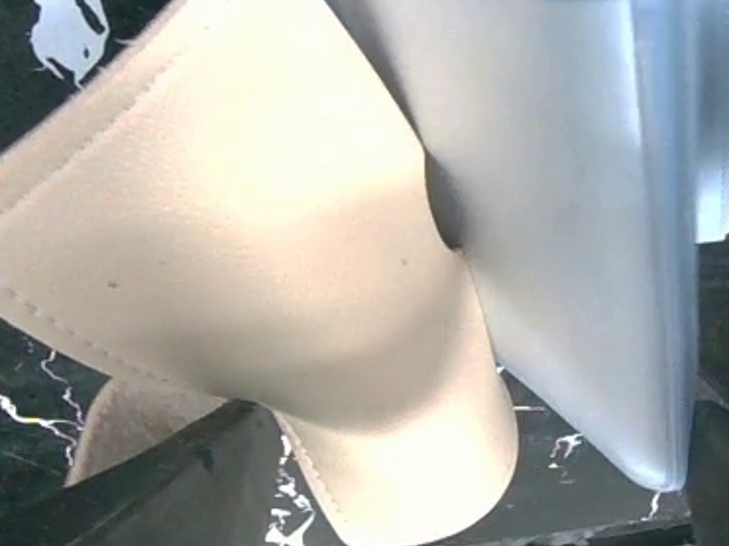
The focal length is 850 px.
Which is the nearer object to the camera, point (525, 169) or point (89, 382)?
point (525, 169)

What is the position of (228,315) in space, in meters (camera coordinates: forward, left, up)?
(0.129, 0.019, -0.006)

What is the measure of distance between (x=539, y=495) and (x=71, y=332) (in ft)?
0.582

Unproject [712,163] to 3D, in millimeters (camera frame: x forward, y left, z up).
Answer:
(167, -72, 23)

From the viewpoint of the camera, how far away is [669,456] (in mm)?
129

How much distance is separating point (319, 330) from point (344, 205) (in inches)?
0.79

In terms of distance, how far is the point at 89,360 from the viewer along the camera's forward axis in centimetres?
13.2

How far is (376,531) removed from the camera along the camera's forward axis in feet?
0.536

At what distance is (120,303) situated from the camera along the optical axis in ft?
0.411

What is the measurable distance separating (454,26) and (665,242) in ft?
0.121

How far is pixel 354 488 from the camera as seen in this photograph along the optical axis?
15.7cm

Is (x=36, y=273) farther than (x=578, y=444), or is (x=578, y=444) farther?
(x=578, y=444)

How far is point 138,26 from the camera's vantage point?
0.144m

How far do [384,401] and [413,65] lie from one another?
57mm

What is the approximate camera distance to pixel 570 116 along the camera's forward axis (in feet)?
0.314

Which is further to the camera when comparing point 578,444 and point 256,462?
point 578,444

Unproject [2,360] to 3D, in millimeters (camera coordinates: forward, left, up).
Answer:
(190, 75, -19)

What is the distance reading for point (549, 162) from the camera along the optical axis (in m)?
0.105

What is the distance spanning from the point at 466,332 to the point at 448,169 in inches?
1.33

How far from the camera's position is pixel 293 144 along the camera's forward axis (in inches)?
4.74

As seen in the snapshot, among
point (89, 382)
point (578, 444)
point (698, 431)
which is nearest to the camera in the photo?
point (698, 431)

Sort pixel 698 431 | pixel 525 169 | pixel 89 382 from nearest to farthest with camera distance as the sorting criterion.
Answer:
pixel 525 169 < pixel 698 431 < pixel 89 382

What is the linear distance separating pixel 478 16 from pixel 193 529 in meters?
0.072
